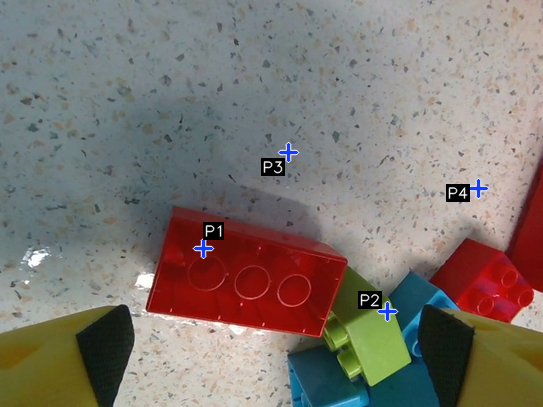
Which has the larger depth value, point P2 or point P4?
Point P4 is further.
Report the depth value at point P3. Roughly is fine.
Roughly 5 inches.
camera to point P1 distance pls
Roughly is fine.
4 inches from the camera.
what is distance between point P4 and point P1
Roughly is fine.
Close to 5 inches.
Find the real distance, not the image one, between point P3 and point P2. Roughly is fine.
I get 3 inches.
